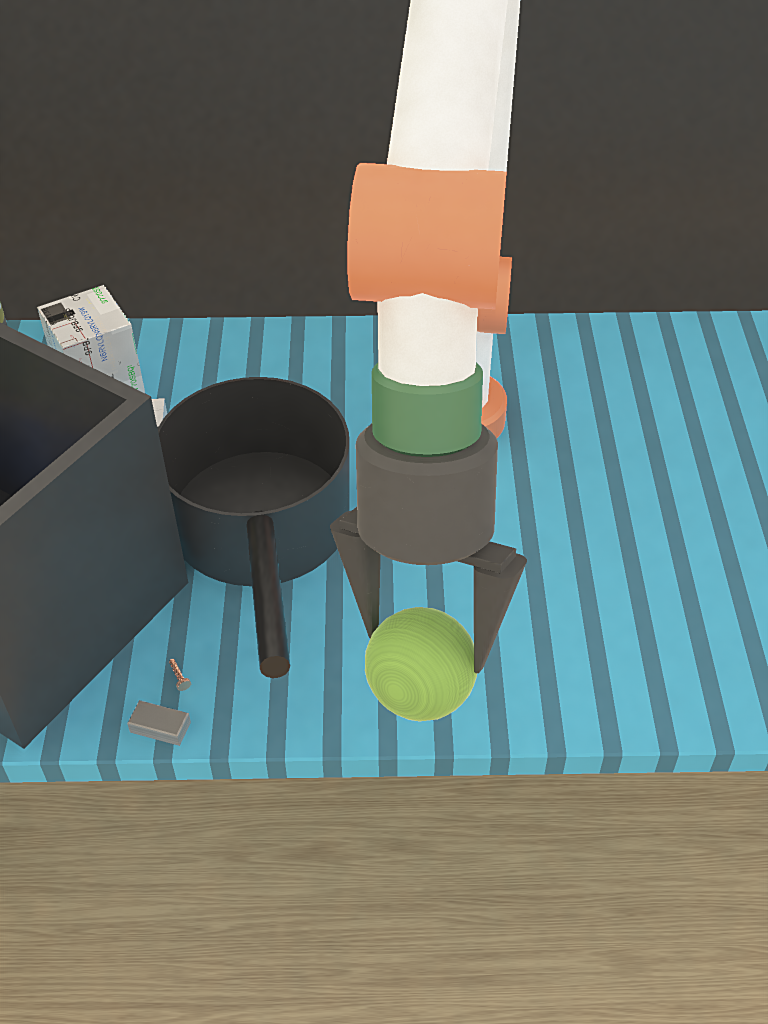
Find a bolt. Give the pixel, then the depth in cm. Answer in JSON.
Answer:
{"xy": [182, 681], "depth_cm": 96.5}

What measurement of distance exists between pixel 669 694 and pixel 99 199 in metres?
0.90

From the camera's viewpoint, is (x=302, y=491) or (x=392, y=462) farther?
(x=302, y=491)

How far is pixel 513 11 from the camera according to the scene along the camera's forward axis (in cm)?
88.5

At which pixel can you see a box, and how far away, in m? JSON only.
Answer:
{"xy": [93, 334], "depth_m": 1.129}

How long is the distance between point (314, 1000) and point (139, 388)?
862 mm

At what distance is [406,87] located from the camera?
0.61m

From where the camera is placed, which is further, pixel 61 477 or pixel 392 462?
pixel 61 477

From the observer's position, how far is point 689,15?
1.27 m

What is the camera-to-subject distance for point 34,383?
94.8 cm

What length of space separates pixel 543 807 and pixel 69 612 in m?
1.03

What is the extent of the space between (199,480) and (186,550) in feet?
0.33

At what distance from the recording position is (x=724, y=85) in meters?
1.33

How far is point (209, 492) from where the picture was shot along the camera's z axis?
3.658 ft

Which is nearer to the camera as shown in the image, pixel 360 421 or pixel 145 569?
pixel 145 569

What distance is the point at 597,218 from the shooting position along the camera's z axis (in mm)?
1453

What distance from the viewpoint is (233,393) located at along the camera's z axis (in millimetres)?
1093

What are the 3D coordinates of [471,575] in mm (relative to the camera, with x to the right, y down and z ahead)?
(77, 56, 1052)

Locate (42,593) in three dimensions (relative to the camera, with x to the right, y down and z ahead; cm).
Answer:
(-24.9, 5.9, 87.2)
